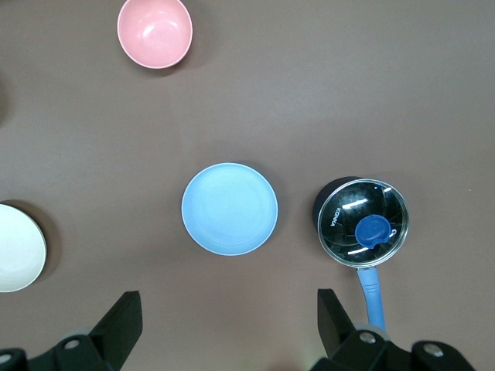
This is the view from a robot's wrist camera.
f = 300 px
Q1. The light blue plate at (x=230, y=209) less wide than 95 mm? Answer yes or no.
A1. no

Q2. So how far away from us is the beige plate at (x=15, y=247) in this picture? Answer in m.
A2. 0.640

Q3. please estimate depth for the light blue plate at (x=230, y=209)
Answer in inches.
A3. 25.3

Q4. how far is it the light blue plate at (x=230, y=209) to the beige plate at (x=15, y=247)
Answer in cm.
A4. 47.1

